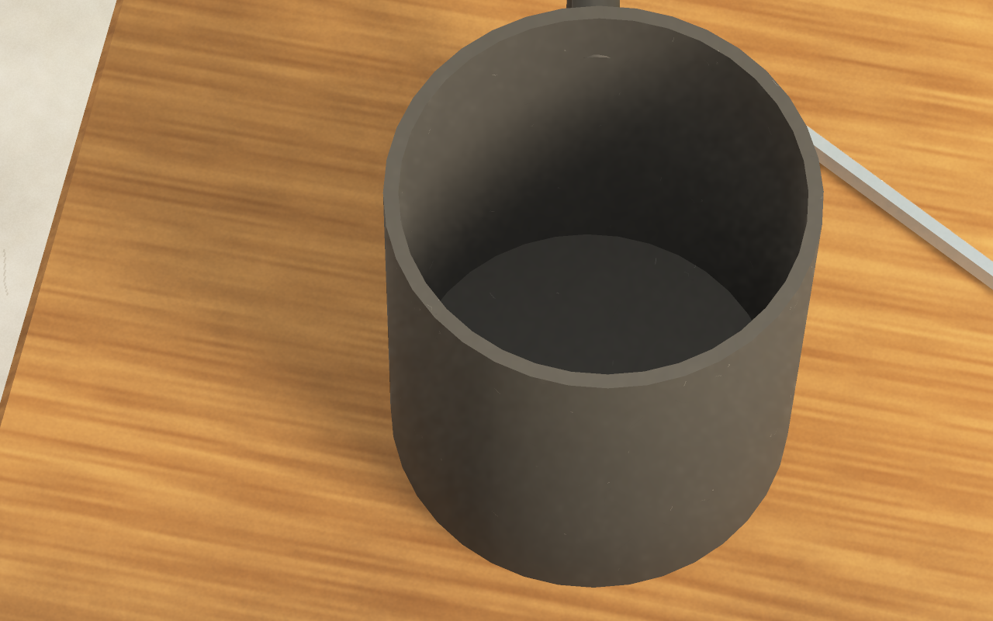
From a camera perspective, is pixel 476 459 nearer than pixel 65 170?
Yes

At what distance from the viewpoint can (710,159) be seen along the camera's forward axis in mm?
826

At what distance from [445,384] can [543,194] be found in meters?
0.084

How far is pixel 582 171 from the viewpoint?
0.846 m

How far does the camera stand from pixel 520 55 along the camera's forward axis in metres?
0.799

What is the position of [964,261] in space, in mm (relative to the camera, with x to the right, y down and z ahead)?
(103, -11, 868)

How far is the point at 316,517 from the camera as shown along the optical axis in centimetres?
84.2

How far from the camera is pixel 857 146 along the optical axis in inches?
34.91

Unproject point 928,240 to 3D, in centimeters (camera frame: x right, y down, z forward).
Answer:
(9.6, -1.6, 87.2)

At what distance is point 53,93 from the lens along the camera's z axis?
180.6 cm

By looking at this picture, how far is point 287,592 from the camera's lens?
83.4 centimetres

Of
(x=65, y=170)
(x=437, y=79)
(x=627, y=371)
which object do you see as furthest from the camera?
(x=65, y=170)

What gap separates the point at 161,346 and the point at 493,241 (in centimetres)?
7.6

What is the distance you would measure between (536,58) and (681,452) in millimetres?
86

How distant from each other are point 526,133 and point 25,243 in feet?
3.169

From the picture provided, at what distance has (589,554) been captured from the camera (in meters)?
0.820

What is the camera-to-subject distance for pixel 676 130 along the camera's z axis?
0.824m

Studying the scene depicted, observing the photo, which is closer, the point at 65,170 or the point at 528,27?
the point at 528,27

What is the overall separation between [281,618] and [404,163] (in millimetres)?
110

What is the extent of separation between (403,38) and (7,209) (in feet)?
2.952

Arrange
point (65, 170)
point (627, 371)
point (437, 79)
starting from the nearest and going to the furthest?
point (437, 79), point (627, 371), point (65, 170)

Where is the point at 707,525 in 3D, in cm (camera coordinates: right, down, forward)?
(4.4, 4.5, 82.5)
